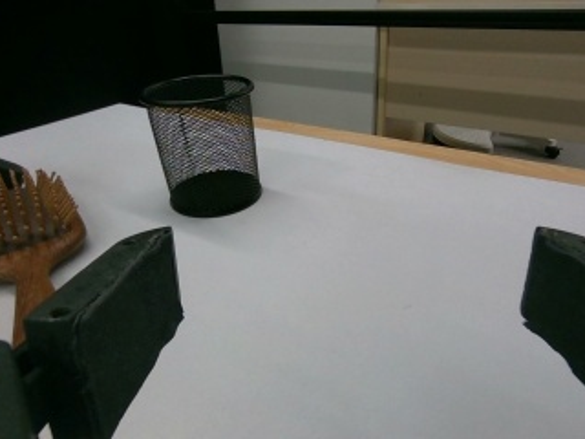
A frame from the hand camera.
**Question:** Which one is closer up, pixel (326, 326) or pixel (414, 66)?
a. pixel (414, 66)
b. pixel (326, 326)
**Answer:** b.

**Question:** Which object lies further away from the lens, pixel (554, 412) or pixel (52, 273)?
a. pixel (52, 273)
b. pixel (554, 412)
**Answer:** a.

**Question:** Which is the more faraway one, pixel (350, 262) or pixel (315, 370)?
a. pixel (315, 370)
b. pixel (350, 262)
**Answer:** b.

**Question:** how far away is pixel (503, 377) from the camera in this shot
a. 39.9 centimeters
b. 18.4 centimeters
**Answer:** b.

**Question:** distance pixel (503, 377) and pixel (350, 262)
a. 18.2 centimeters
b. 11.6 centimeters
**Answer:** b.

